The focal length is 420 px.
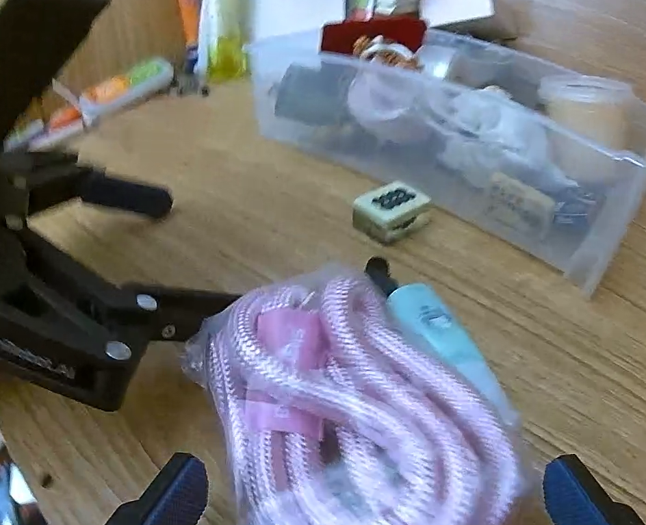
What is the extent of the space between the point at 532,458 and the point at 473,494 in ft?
0.16

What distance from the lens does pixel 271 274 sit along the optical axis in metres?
0.20

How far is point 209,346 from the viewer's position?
0.435 feet

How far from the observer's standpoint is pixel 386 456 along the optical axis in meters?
0.10

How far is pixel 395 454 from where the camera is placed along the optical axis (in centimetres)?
10.1

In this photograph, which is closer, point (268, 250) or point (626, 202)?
point (626, 202)

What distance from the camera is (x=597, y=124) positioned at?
0.21 metres

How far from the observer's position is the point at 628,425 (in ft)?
0.41

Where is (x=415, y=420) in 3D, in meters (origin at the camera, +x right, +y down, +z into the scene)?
(0.025, 0.043, 0.108)

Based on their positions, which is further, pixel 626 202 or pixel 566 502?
pixel 626 202

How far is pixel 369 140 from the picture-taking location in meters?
0.24

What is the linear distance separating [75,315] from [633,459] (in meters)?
0.20

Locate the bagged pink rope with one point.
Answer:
[352,437]

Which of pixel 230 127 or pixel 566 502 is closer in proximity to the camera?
pixel 566 502

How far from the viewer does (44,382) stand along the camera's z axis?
99 millimetres

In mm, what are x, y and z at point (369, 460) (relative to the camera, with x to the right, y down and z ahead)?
(12, 51, 102)

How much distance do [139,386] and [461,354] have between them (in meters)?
0.12

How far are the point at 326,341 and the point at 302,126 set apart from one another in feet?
0.60
